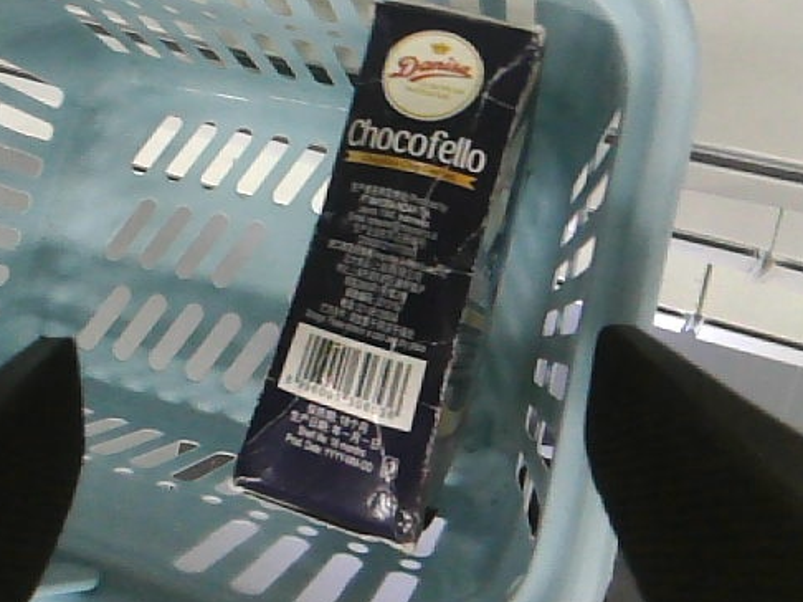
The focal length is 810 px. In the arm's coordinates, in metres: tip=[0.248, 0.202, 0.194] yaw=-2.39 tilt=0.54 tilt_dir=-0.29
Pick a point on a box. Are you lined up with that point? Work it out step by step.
Box: pixel (407, 263)
Going straight down, the gripper lands at: (401, 354)
Error right in the image ≈ 0.001 m
Error up in the image ≈ 0.018 m
Image right, in the arm's axes = (cos(yaw), sin(yaw)) = (cos(-2.39), sin(-2.39)) = (-0.731, -0.683)
Image up, in the arm's axes = (-sin(yaw), cos(yaw)) = (0.683, -0.731)
Move = error right · image right + error up · image up = 0.001 · (-0.731, -0.683) + 0.018 · (0.683, -0.731) = (0.012, -0.014) m
Target = tip + move = (0.248, 0.202) + (0.012, -0.014) = (0.260, 0.188) m
Distance to move = √(0.012² + (-0.014)²) = 0.018 m
Lined up (within 0.02 m)? 0.018 < 0.02, so yes
